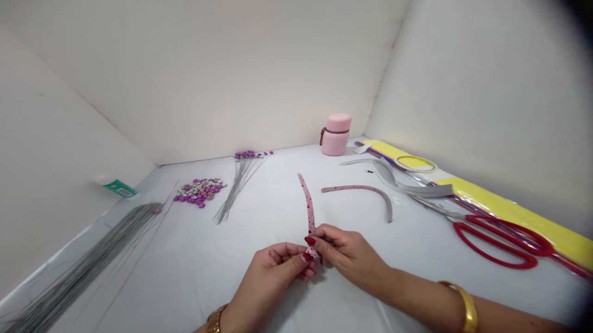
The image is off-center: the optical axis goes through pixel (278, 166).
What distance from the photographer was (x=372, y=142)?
0.502 metres

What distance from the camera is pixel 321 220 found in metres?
0.285

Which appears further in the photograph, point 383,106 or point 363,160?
point 383,106

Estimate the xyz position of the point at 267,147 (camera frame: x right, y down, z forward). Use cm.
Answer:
(-4.6, -10.6, 60.1)

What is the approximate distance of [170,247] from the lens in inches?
10.24

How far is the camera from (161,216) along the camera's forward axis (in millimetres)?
323

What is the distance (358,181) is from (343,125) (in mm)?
216

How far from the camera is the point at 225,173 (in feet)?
1.463

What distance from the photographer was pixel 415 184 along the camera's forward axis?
1.131 ft

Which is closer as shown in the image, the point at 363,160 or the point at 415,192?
the point at 415,192

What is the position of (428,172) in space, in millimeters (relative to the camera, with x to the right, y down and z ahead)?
(377, 21, 363)

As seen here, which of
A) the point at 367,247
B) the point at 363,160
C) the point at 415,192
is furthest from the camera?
the point at 363,160

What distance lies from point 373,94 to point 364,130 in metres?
0.170

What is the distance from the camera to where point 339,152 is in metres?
0.479

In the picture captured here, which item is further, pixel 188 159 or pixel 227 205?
pixel 188 159

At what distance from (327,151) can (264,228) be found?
36.3 centimetres

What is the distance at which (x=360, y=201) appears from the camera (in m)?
0.317

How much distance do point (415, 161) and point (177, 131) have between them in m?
0.904

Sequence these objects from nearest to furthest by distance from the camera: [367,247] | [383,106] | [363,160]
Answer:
[367,247] < [363,160] < [383,106]

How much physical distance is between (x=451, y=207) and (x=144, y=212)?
2.176 feet

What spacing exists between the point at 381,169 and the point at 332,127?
20.9 centimetres

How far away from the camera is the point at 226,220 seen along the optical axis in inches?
11.86

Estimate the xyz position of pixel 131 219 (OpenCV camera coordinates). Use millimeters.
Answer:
(-329, 156, 320)
